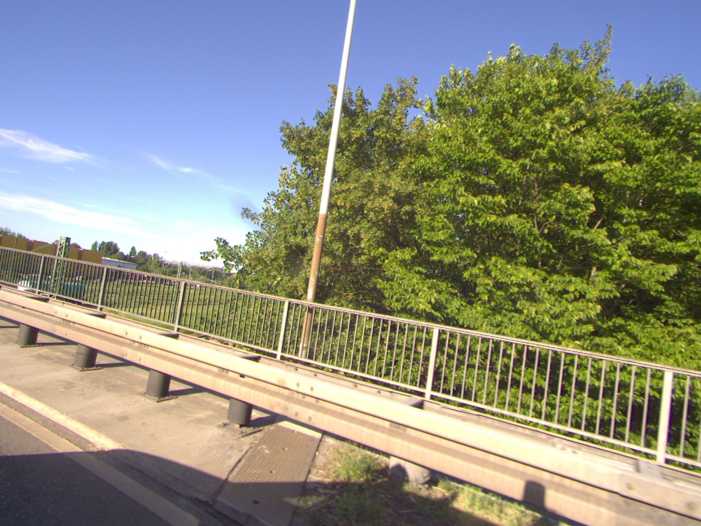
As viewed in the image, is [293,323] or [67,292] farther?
[67,292]

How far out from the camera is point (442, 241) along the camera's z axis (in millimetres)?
7365

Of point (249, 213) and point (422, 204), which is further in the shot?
point (249, 213)

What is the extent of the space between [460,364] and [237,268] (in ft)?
31.7

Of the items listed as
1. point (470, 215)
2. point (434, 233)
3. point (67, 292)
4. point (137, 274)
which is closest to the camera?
point (470, 215)

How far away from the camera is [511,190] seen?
8.87 m

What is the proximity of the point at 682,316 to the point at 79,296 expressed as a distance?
1267cm

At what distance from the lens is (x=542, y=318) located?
643cm

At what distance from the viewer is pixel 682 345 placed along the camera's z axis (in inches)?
271

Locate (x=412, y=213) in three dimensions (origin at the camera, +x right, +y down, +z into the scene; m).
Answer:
(1.20, -0.93, 8.43)

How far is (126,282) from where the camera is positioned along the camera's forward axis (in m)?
8.97

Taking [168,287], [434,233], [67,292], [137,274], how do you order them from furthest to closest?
[67,292], [137,274], [168,287], [434,233]

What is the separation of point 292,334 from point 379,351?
1422mm

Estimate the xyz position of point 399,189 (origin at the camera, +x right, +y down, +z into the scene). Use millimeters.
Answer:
(833, -1203, 7415)

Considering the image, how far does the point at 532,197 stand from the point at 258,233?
8.02m

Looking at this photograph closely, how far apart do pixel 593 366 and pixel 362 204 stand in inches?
174

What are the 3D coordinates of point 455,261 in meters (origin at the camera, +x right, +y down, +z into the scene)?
(1.69, -0.02, 6.93)

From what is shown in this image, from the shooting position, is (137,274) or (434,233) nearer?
(434,233)

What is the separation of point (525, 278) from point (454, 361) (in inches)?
63.3

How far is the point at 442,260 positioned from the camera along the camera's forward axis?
23.5 feet

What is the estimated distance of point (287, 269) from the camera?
909 centimetres

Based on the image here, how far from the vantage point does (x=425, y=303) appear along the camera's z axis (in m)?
6.37

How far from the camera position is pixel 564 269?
8510mm
